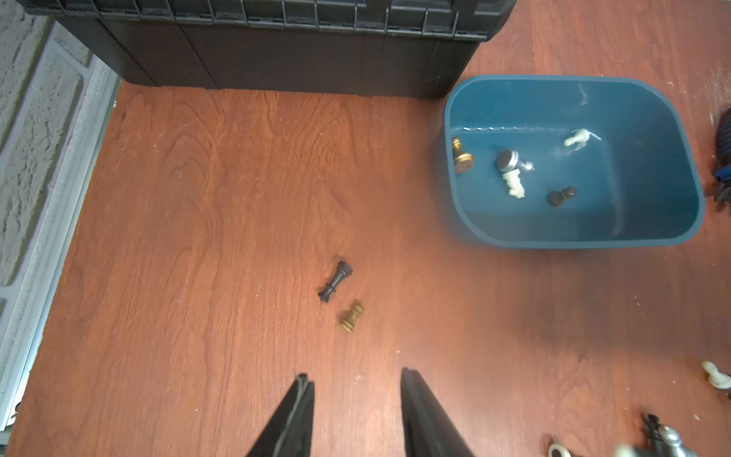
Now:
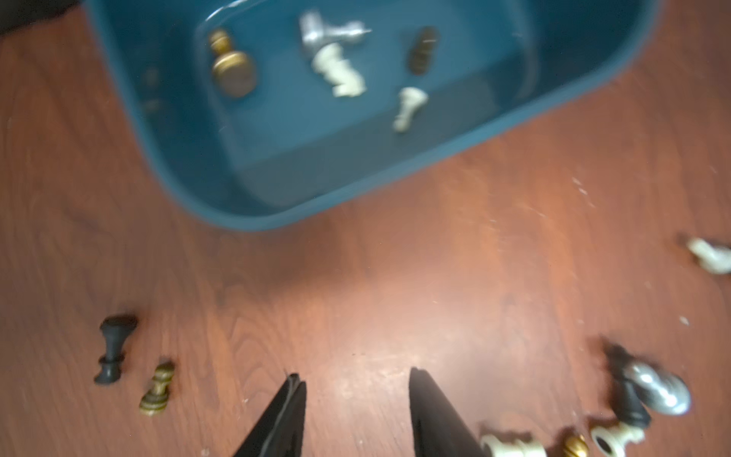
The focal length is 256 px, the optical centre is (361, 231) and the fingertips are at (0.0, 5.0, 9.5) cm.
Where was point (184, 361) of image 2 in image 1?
[368, 308]
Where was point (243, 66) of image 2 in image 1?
[470, 161]
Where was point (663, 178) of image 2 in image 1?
[688, 317]
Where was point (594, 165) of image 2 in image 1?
[647, 292]
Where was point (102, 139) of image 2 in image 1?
[368, 162]
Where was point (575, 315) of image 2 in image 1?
[625, 383]
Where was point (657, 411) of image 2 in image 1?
out of view
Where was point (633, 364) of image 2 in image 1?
[665, 426]
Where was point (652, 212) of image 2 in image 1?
[680, 335]
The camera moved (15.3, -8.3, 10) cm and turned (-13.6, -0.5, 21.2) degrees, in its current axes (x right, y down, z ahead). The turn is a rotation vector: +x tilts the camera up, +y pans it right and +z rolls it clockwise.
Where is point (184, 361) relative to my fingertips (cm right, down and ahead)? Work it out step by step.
In image 1: (368, 308)
Lens distortion: small
With the camera's turn undone = (368, 308) rotated by (13.6, 0.5, -21.2) degrees = (385, 239)
Shift in x = 385 - 184 = 201 px
Pixels from centre = 385 - 361 = 24 px
Depth = (focal length * move right - pixels from centre * move ahead) / shift = (256 * 15.3 - 24 * 10) / 201 = (3916.8 - 240) / 201 = 3676.8 / 201 = 18.3 cm
Right of the camera ≈ -12.7 cm
Down from the camera ≈ 8.7 cm
Offset = (right, down, depth) - fingertips = (-12.7, 8.7, 18.3) - (0.0, 5.0, 9.5) = (-12.7, 3.7, 8.8) cm
If I closed now, would that point be between the fingertips? no
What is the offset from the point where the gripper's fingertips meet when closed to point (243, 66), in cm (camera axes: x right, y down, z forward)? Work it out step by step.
In image 1: (470, 161)
Lens distortion: small
With the camera's turn undone = (470, 161) rotated by (13.6, 0.5, -21.2) degrees = (437, 49)
Shift in x = 437 - 243 = 194 px
Pixels from centre = 437 - 361 = 76 px
Depth = (focal length * move right - pixels from centre * move ahead) / shift = (256 * 15.3 - 76 * 10) / 194 = (3916.8 - 760) / 194 = 3156.8 / 194 = 16.3 cm
Right of the camera ≈ -7.5 cm
Down from the camera ≈ -9.9 cm
Offset = (right, down, depth) - fingertips = (-7.5, -9.9, 16.3) - (0.0, 5.0, 9.5) = (-7.5, -14.9, 6.8) cm
If I closed now, would that point be between the fingertips? no
